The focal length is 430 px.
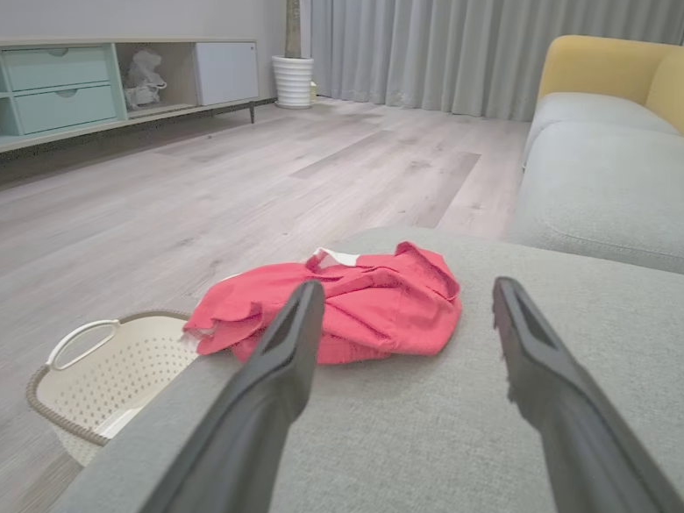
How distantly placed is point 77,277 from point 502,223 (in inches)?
51.95

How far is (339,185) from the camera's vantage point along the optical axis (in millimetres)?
1843

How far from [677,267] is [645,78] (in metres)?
2.388

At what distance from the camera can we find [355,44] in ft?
12.774

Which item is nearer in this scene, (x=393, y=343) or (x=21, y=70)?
(x=393, y=343)

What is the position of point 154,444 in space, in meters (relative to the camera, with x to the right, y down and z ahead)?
(-0.117, 0.119, 0.286)

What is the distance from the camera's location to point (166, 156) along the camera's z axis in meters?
2.177

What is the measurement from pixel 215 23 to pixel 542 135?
2399 mm

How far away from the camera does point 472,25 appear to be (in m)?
3.401

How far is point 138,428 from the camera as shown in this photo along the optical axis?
0.992 ft

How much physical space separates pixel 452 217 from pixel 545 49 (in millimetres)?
2594

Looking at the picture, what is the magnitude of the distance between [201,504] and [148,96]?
2.693 metres

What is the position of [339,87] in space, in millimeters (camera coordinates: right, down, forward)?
(-12, -1620, 4118)

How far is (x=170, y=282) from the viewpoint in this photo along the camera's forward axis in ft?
3.775

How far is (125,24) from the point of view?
2.367 m

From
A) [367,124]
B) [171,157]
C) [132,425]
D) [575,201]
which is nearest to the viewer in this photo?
[132,425]

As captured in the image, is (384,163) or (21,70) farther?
(384,163)

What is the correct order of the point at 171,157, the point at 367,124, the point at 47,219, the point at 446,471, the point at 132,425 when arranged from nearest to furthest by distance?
the point at 446,471 < the point at 132,425 < the point at 47,219 < the point at 171,157 < the point at 367,124

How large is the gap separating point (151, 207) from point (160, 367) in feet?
3.103

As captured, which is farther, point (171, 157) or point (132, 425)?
point (171, 157)

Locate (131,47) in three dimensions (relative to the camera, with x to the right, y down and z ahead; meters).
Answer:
(-1.085, -1.091, 2.364)

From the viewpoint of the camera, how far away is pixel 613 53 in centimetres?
232.4

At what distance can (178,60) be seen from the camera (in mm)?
2411
